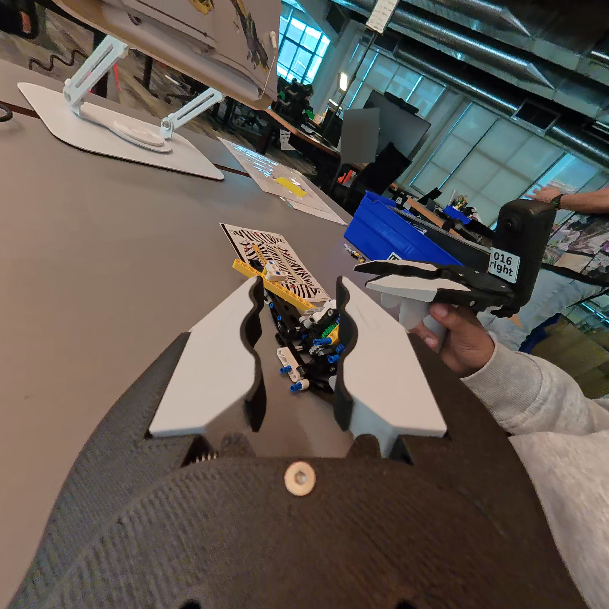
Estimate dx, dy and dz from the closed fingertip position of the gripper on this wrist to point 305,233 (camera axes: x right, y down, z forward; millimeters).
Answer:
(1, -114, 311)

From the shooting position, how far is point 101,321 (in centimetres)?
16.4

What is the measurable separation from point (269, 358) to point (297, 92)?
2.697m

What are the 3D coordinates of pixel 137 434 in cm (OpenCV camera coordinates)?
(-4.0, 3.1, 6.1)

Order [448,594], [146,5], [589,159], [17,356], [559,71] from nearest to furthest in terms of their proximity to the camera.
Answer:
[448,594] → [17,356] → [146,5] → [559,71] → [589,159]

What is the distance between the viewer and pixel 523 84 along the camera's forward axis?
3.926 metres

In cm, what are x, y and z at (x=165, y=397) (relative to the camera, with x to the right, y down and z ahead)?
(-3.8, 2.6, 7.0)

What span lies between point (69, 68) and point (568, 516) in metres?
3.906

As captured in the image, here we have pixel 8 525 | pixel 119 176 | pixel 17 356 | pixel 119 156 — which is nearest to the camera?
pixel 8 525

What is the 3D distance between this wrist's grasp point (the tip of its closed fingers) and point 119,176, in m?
0.288

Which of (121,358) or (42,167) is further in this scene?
(42,167)

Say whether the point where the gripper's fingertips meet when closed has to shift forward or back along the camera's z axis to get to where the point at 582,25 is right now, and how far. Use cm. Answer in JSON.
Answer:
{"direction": "forward", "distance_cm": 280.3}

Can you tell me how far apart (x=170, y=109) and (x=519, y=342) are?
13.900 ft

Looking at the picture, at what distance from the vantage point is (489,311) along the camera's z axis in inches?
11.93

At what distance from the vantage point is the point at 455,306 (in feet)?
0.891

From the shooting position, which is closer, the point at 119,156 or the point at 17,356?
the point at 17,356

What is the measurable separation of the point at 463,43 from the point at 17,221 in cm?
620.2

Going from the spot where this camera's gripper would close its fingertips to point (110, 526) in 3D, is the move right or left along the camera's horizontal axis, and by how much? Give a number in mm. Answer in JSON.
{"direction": "left", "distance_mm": 34}

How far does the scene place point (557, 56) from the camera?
126.76 inches

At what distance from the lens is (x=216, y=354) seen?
0.084 meters

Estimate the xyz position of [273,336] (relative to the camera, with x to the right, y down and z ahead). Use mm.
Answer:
(-28, 29, 235)

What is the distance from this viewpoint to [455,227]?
5.082 ft

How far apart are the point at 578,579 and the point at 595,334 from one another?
5.034m

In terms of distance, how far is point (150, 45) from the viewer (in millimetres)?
252

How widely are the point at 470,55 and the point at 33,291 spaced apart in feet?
20.579

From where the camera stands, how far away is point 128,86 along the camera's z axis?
304.2 cm

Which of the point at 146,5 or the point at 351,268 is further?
the point at 351,268
